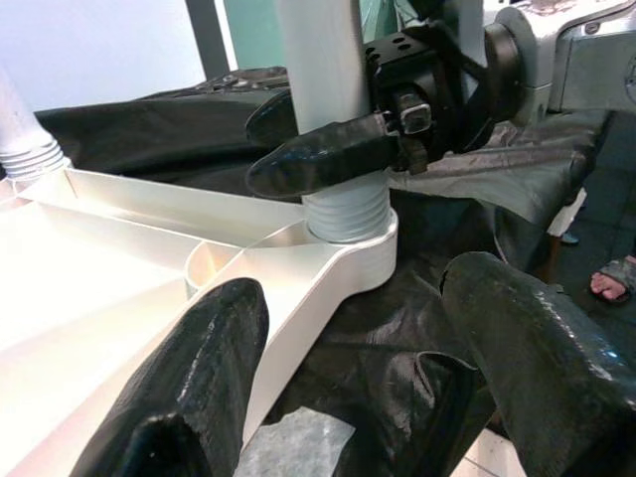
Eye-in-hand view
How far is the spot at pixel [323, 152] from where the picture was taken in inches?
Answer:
7.0 in
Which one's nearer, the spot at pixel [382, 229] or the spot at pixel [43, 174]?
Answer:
The spot at pixel [382, 229]
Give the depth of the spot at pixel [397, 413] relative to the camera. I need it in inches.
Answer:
6.5 in
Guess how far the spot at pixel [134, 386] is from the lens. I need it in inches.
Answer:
2.5 in
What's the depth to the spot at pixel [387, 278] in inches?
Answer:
9.1 in
